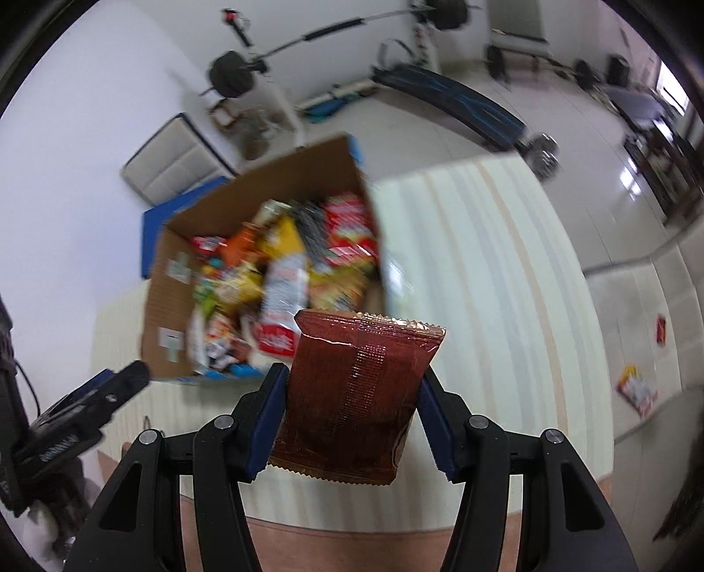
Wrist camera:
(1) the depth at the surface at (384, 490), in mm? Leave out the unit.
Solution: 254
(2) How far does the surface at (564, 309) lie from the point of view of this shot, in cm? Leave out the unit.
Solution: 25.9
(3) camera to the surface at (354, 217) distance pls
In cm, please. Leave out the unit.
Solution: 32.7
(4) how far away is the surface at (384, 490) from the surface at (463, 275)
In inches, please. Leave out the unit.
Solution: 10.7
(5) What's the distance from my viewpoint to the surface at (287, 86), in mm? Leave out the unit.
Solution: 1422
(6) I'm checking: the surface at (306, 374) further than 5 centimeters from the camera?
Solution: Yes
